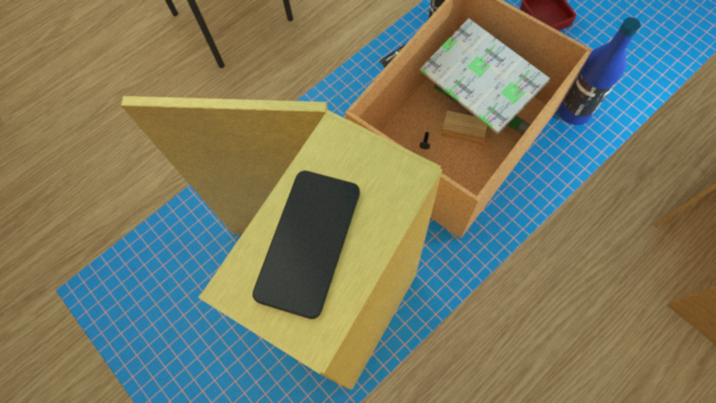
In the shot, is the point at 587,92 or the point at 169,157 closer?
the point at 169,157

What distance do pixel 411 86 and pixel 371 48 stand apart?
0.18 metres

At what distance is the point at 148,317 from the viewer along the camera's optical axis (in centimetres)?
110.1

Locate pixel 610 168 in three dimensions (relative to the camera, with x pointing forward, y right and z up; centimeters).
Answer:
(206.4, 98.8, 13.0)

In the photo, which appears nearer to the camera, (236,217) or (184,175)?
(184,175)

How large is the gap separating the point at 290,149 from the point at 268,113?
101 millimetres

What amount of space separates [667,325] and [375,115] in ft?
4.61

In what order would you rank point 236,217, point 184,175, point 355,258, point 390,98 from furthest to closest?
point 390,98, point 236,217, point 184,175, point 355,258

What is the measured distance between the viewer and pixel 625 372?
179.2 centimetres

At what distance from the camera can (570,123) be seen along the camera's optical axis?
1.22m

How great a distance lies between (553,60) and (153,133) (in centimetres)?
81.9

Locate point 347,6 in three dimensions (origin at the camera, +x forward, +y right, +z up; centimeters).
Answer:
(240.7, -4.9, 88.7)

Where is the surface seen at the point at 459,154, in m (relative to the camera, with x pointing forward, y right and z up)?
(1.202, 0.230, 0.106)

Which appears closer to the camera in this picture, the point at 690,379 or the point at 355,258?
the point at 355,258

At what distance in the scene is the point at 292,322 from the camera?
555 mm

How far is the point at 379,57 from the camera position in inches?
51.58

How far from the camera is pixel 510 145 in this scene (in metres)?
1.20

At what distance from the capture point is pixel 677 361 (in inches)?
70.78

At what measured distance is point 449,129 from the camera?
1.19 m

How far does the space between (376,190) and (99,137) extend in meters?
1.97

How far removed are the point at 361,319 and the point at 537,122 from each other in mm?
572

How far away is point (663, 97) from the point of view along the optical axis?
123.5 cm

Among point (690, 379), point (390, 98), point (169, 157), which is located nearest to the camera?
point (169, 157)
